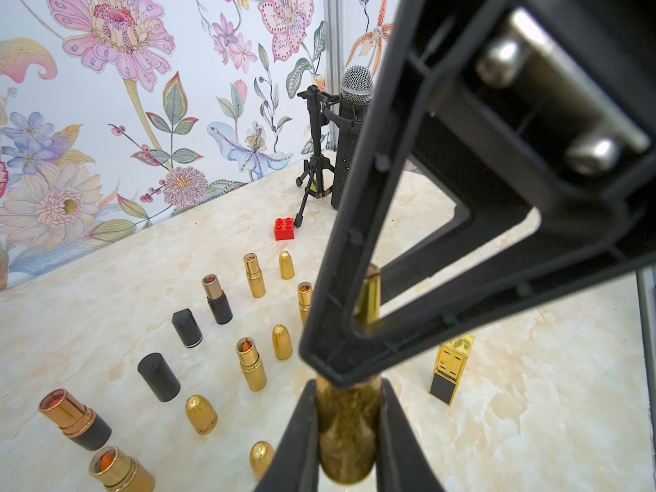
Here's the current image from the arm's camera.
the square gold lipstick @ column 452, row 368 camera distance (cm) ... 23.3
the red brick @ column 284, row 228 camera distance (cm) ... 48.1
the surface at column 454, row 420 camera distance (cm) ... 25.0
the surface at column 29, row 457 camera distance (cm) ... 26.3
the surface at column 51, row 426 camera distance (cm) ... 28.1
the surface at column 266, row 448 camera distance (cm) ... 21.7
